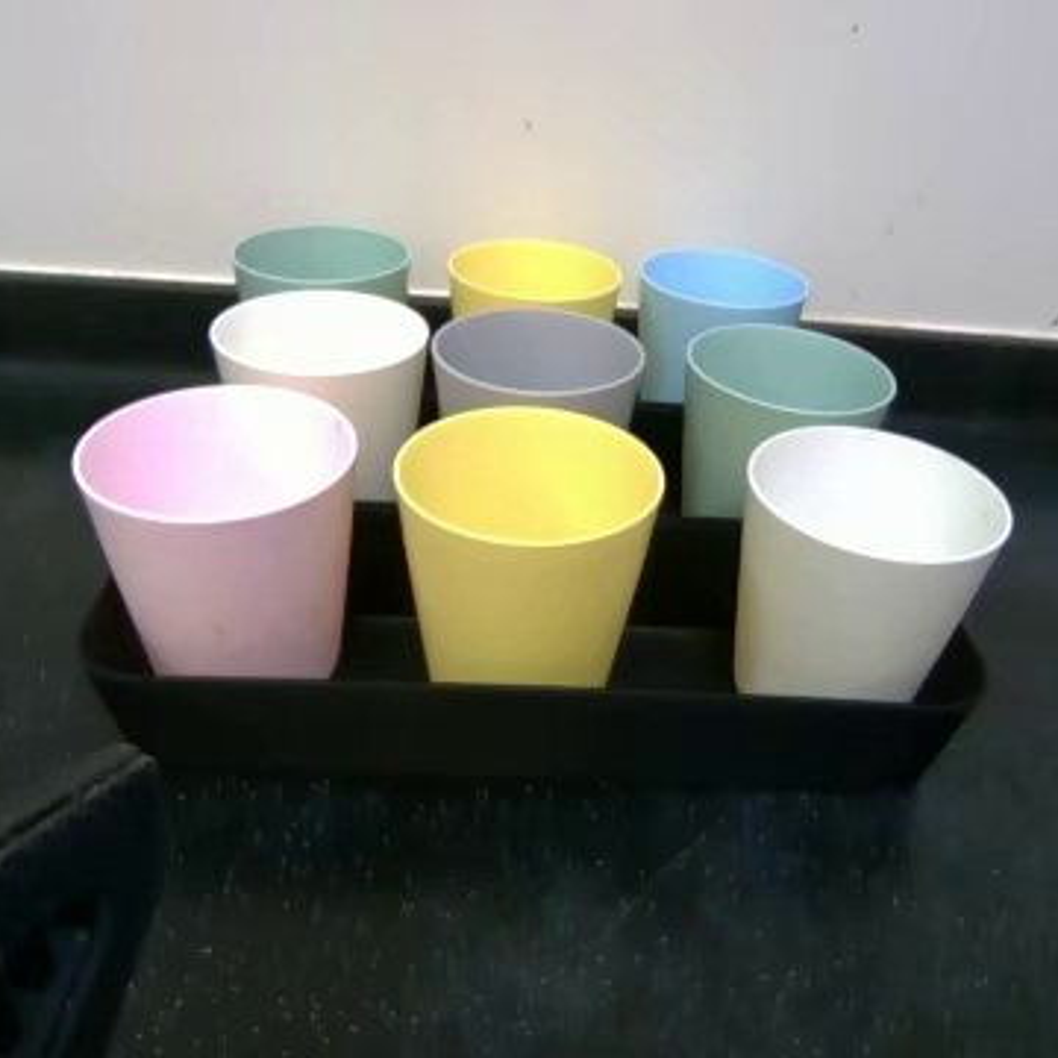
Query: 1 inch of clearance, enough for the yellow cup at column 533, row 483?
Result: no
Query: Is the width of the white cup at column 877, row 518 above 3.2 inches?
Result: no
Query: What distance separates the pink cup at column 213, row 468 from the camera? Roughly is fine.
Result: about 11 inches
